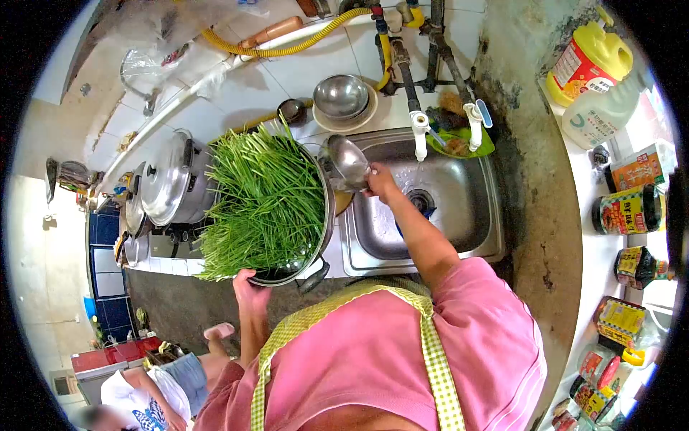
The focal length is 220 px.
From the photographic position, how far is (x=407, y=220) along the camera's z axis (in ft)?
1.444

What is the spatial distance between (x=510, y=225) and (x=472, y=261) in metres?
0.340

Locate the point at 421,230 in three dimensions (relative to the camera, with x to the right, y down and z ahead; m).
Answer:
(0.142, 0.013, 0.406)

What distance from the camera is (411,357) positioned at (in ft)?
0.564

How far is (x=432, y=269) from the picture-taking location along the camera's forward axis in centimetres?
37.4

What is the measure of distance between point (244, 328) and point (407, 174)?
69.4 cm

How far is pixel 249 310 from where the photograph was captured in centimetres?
39.6

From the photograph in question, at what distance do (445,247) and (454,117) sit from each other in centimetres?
42.3

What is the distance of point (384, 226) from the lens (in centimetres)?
75.8

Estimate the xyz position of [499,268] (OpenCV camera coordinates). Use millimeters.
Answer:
(456, 133, 535)

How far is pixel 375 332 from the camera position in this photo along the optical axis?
8.91 inches

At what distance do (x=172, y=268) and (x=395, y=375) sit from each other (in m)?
1.165

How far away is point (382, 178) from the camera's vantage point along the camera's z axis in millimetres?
486

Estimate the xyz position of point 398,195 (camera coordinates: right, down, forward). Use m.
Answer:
(0.110, -0.060, 0.462)

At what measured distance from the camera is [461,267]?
28.4 cm

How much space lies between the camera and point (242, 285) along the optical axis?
0.406 meters
